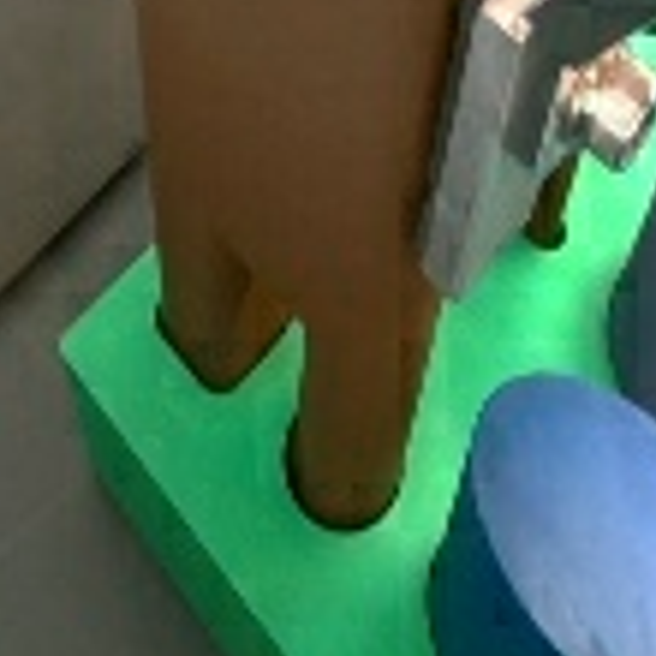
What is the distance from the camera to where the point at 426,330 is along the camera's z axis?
164 millimetres

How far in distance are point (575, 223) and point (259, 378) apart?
81 millimetres

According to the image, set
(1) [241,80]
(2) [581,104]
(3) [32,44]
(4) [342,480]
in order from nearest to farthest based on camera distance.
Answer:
1. (2) [581,104]
2. (1) [241,80]
3. (4) [342,480]
4. (3) [32,44]

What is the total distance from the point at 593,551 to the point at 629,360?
0.067m

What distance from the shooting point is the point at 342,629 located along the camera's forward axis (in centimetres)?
19.3

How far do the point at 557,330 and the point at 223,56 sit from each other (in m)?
0.105

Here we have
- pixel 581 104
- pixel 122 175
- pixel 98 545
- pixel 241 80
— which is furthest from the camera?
pixel 122 175

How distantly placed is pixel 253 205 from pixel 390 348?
1.18 inches

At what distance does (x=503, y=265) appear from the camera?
0.744ft

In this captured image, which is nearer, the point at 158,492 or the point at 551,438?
the point at 551,438

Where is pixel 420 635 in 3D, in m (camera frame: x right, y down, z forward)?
(0.018, 0.046, 0.194)

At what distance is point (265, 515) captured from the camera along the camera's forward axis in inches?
8.00

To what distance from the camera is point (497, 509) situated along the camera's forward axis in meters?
0.156

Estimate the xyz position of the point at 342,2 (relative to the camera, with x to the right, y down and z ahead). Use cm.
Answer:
(0.2, -3.1, 11.9)

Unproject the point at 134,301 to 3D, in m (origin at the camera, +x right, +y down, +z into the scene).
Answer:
(-0.048, -0.005, 0.226)

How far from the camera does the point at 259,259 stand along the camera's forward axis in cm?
17.1

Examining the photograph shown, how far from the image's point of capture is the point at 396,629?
0.194m

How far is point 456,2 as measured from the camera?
0.112 meters

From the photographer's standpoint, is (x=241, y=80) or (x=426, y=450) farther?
(x=426, y=450)

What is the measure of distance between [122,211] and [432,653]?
155 millimetres

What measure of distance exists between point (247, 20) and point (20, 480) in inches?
6.12

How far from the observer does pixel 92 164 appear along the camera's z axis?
0.290 m
